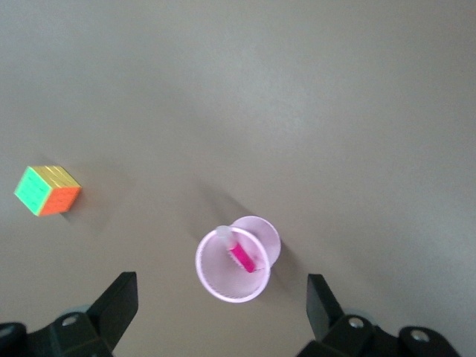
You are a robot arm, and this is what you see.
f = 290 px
| the colourful cube seen at (47, 189) horizontal side vs hand | left |
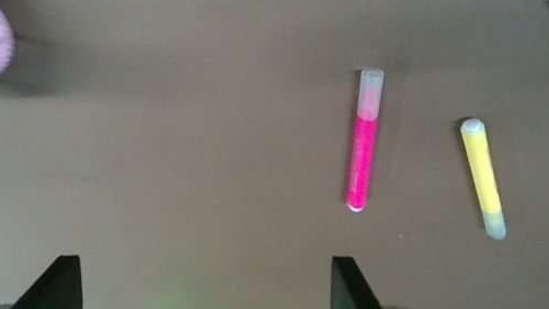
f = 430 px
| the pink marker seen at (373, 78) horizontal side vs hand | right |
